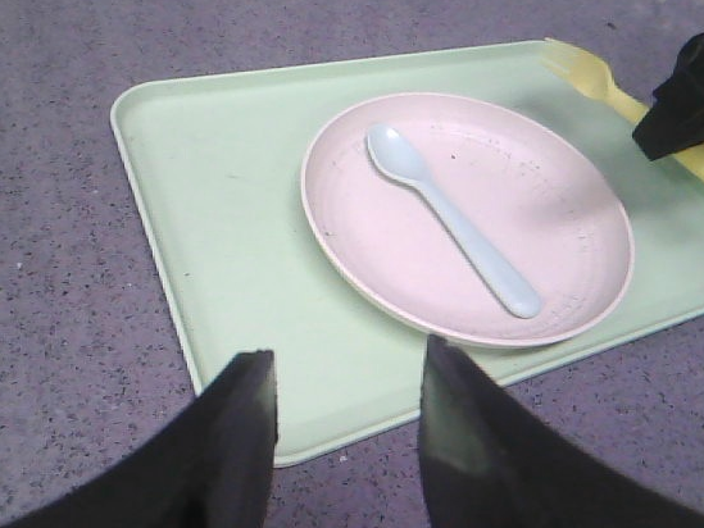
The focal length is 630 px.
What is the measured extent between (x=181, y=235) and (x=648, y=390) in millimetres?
268

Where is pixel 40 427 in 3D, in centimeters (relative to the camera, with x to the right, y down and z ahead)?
(-13.4, 7.0, 27.5)

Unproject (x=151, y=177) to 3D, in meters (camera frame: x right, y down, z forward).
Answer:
(-0.119, -0.052, 0.373)

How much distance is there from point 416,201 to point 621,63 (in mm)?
292

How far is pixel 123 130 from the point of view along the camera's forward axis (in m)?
0.387

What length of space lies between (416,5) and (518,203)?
9.91 inches

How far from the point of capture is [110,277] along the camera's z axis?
1.074ft

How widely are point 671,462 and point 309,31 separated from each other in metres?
0.393

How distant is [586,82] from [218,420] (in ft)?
1.283

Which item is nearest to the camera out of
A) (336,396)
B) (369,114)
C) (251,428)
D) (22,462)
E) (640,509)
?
(640,509)

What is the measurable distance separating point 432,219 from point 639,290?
13.1 centimetres

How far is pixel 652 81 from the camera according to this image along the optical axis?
54.7 cm

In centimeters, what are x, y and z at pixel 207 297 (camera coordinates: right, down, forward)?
(-7.6, 1.8, 32.8)

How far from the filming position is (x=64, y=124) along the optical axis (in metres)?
0.390

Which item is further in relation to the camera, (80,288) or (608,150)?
(608,150)

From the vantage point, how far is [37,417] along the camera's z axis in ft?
0.910

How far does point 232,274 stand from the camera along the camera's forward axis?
34.0 cm

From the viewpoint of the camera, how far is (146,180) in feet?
1.214

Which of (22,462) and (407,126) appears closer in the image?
(22,462)

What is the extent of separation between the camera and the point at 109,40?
1.478ft

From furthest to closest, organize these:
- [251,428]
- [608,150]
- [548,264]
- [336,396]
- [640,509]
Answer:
[608,150]
[548,264]
[336,396]
[251,428]
[640,509]

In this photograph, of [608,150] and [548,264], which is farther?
[608,150]

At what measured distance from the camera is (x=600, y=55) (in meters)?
0.560
